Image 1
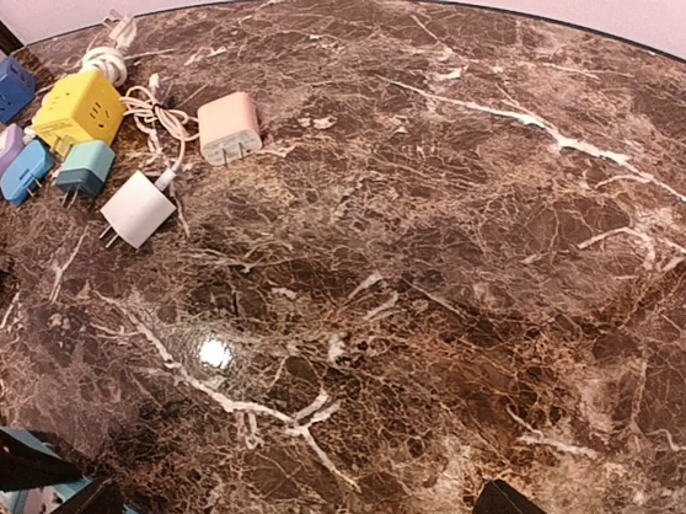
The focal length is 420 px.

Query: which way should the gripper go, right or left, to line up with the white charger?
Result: Left.
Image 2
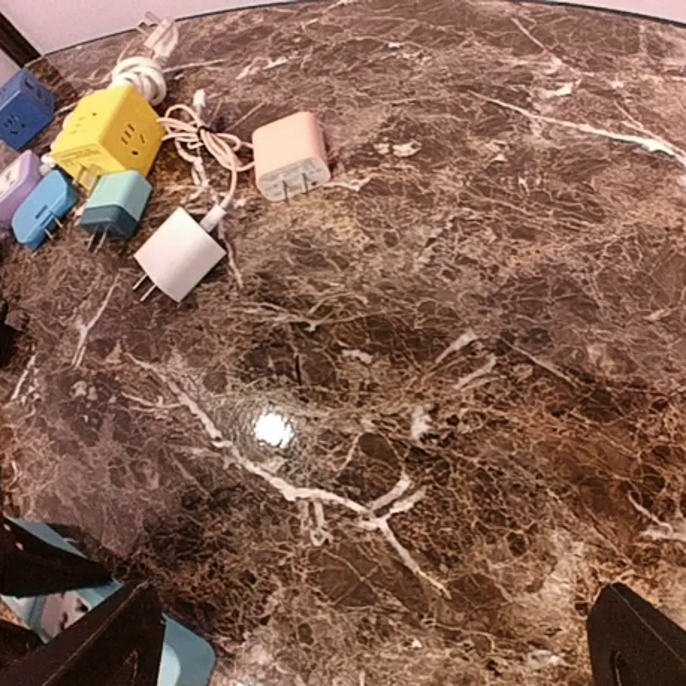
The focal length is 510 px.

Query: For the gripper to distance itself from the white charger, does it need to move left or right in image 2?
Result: Right.
